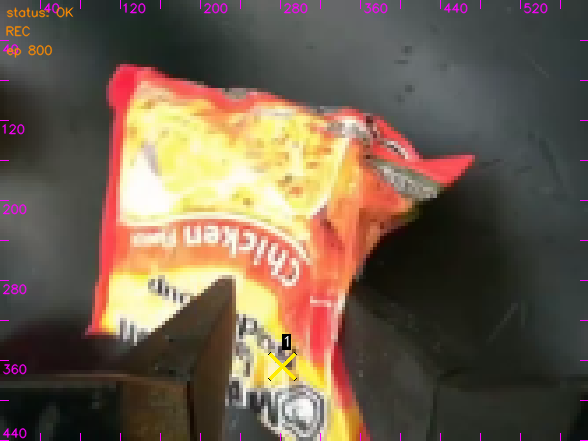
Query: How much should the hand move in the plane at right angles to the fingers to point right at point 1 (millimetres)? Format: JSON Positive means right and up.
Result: {"right_mm": -1, "up_mm": -18}
